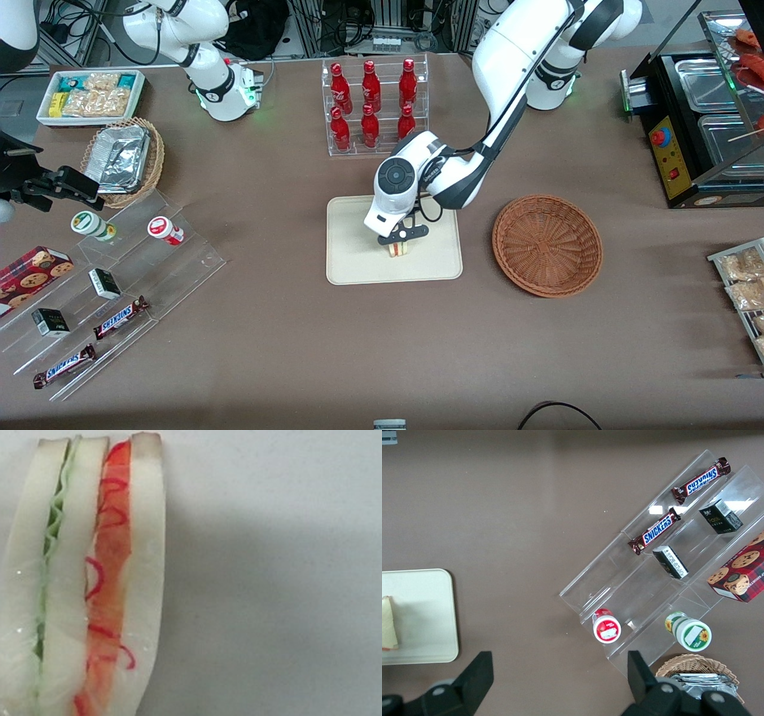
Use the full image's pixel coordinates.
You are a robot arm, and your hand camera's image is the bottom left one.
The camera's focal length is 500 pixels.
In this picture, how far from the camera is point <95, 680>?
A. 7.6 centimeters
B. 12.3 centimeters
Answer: B
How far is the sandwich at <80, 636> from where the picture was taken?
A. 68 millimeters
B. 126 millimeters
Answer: B
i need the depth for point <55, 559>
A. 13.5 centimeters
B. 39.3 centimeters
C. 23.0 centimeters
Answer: A
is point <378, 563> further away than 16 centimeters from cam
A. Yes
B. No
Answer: A
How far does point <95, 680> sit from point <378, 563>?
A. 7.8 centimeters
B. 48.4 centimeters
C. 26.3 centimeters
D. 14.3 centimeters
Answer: D
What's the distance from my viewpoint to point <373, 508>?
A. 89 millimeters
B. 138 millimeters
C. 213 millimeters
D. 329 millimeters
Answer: C
